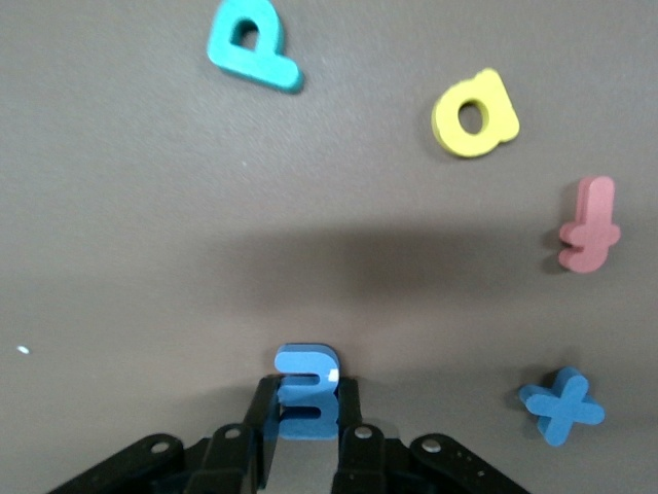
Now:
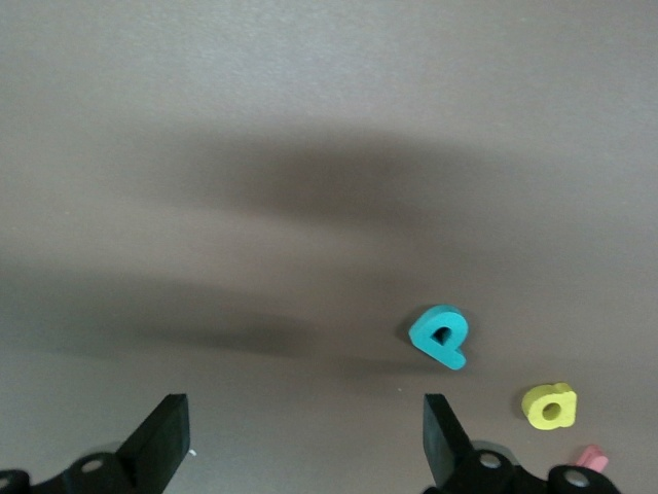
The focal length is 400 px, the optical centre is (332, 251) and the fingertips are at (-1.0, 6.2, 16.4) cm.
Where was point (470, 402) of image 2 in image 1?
[344, 145]
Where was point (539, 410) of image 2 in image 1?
[451, 119]
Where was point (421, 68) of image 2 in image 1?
out of view
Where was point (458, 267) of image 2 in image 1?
out of view
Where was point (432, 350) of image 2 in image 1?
[242, 63]
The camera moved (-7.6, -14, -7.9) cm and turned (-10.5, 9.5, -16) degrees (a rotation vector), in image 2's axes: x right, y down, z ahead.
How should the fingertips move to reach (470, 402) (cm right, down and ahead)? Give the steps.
In image 1: (344, 145)
Lens distortion: small
Without the rotation = (344, 145) rotated by (10.5, -9.5, 16) degrees = (318, 61)
Shift in y = 61 - 402 = -341 px
Pixels from centre = 61 - 251 = -190 px
Depth = (focal length * move down - pixels from centre * move ahead) / shift = (400 * (-14) - (-190) * (-7.9)) / (-341) = (-5600 - 1501) / (-341) = -7101 / (-341) = 20.8 cm
Right of the camera = (x - centre x) * depth / focal length = (470 - 332) * 20.8 / 400 = 7.2 cm
Down from the camera = (y - centre y) * depth / focal length = (402 - 251) * 20.8 / 400 = 7.9 cm
Offset = (right, down, depth) - fingertips = (7.2, 7.9, 20.8) - (-1.0, 6.2, 16.4) = (8.2, 1.7, 4.4) cm
Between the fingers? no
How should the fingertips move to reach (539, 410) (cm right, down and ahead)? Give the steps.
In image 1: (451, 119)
Lens distortion: small
Without the rotation = (451, 119) rotated by (10.5, -9.5, 16) degrees = (431, 72)
Shift in y = 72 - 410 = -338 px
Pixels from centre = 72 - 251 = -179 px
Depth = (focal length * move down - pixels from centre * move ahead) / shift = (400 * (-14) - (-179) * (-7.9)) / (-338) = (-5600 - 1414.1) / (-338) = -7014.1 / (-338) = 20.8 cm
Right of the camera ~ 11.0 cm
Down from the camera ~ 8.3 cm
Offset = (right, down, depth) - fingertips = (11.0, 8.3, 20.8) - (-1.0, 6.2, 16.4) = (12.0, 2.1, 4.4) cm
Between the fingers? no
